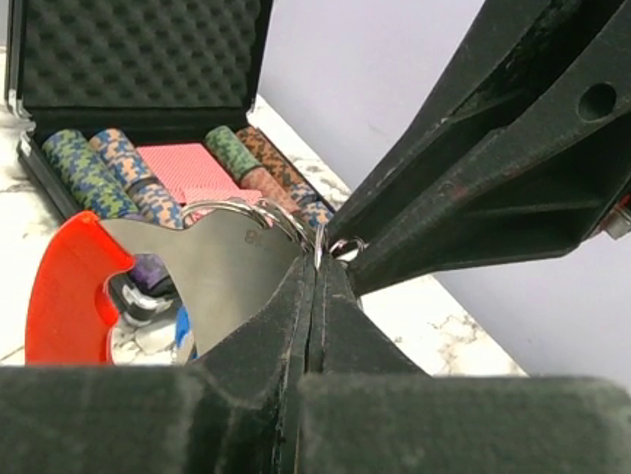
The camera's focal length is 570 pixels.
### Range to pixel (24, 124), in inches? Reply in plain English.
Pixel (24, 124) appears at a camera distance of 21.9 inches.

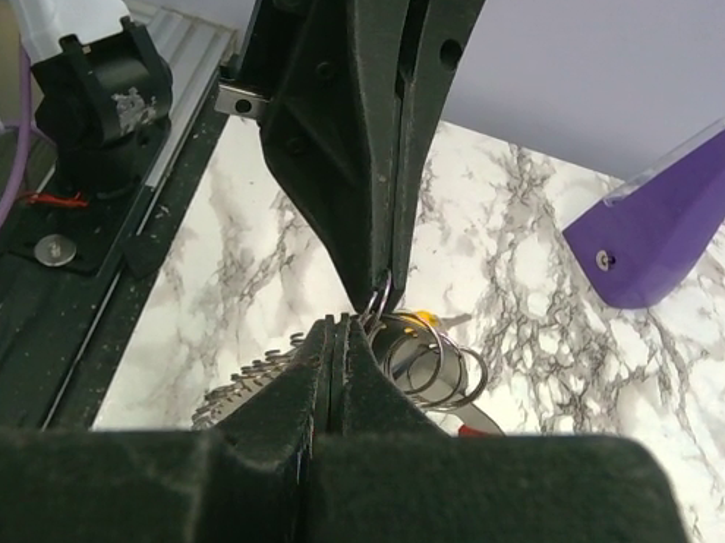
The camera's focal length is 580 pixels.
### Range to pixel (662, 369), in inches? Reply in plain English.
Pixel (662, 369) appears at a camera distance of 22.6 inches.

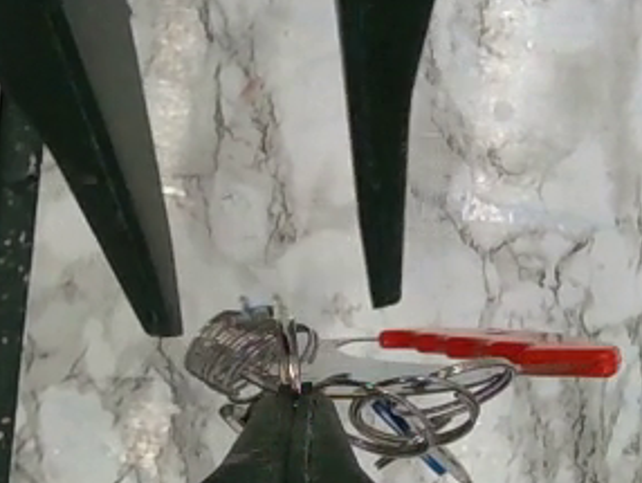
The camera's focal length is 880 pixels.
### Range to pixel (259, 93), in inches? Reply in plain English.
Pixel (259, 93) appears at a camera distance of 15.6 inches.

